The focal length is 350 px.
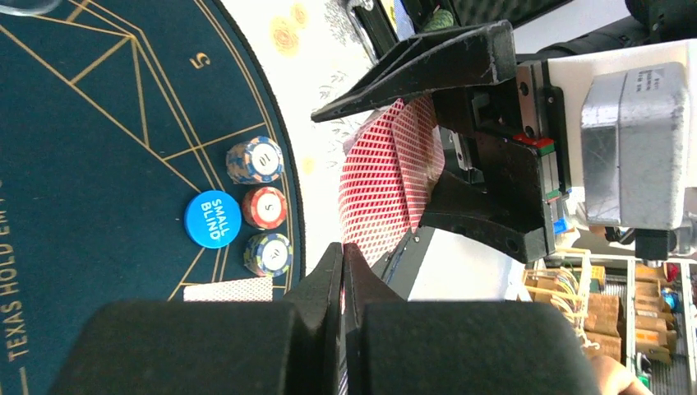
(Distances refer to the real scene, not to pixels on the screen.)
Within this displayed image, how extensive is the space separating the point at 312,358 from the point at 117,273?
0.261 meters

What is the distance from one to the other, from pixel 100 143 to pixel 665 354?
4.120m

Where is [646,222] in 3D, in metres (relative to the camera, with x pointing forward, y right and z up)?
(0.106, 0.090, -0.006)

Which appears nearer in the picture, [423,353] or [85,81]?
[423,353]

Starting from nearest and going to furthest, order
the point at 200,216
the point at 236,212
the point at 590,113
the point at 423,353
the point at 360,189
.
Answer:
1. the point at 423,353
2. the point at 590,113
3. the point at 360,189
4. the point at 200,216
5. the point at 236,212

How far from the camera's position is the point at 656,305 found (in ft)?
10.327

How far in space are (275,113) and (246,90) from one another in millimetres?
38

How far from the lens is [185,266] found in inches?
11.35

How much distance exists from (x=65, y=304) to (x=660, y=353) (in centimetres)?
409.5

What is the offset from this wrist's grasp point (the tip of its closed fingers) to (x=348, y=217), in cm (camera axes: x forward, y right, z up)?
(0.8, 0.1, 1.1)

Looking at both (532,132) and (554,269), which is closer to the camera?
(532,132)

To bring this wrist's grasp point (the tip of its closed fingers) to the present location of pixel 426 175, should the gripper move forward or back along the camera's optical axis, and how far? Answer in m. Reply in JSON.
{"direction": "forward", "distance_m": 0.062}

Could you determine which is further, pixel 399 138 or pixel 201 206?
pixel 201 206

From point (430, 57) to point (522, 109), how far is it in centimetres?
4.8

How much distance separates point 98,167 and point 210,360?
0.900 feet

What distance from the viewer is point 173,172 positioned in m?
0.285

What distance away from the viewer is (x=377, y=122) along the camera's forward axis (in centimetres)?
16.3

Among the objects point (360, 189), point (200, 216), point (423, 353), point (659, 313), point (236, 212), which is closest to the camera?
point (423, 353)

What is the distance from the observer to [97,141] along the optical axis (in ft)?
0.808

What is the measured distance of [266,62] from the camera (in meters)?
0.364

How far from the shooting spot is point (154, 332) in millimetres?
32

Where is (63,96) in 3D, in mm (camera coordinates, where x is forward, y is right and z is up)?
(233, -191, 70)

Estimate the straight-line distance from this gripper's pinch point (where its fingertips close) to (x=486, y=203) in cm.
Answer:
9.4

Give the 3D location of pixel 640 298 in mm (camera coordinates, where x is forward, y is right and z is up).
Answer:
(3233, 2688, -896)

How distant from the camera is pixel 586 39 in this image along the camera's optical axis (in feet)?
0.607

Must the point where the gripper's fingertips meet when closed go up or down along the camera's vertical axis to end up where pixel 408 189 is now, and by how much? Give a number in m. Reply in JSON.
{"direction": "up", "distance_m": 0.025}

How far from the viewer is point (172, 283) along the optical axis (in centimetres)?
28.0
